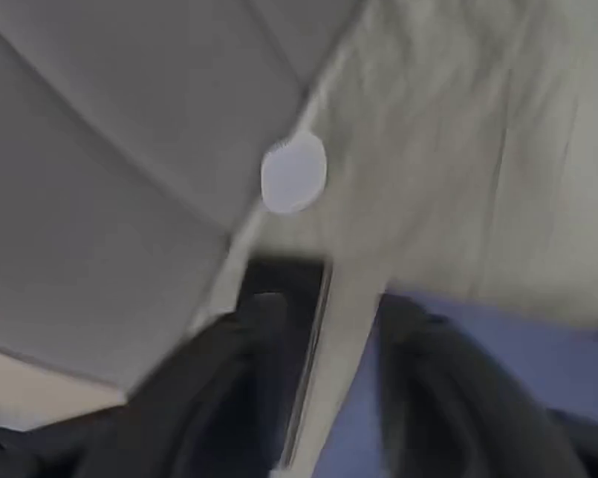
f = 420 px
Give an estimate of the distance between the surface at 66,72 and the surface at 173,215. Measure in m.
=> 0.138 meters.
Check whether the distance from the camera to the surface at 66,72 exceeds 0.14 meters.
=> Yes.
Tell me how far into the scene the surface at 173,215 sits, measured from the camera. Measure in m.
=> 0.328 meters.
